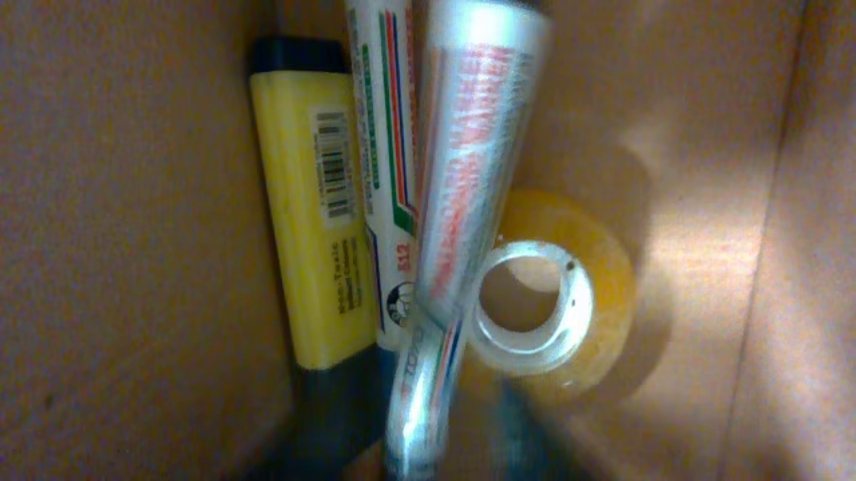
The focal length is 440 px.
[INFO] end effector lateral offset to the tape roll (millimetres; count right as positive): 36
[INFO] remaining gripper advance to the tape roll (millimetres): 23
